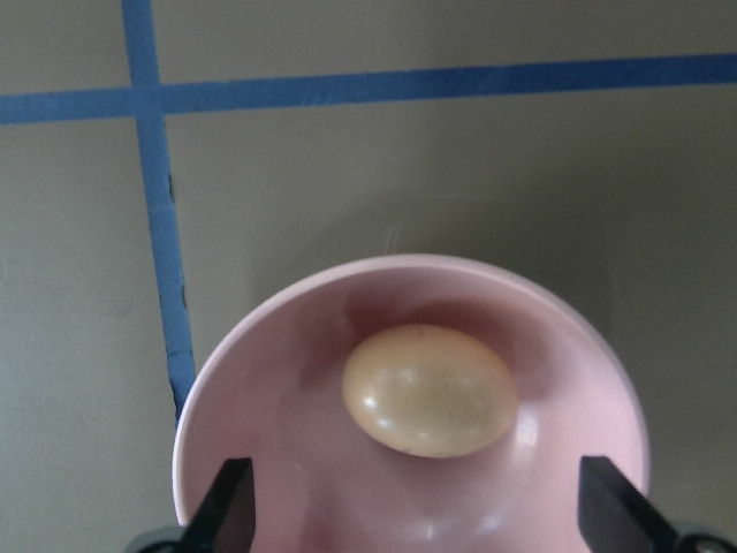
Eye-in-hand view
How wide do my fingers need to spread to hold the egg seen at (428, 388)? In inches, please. 2.3
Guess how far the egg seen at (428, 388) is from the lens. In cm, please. 16.6
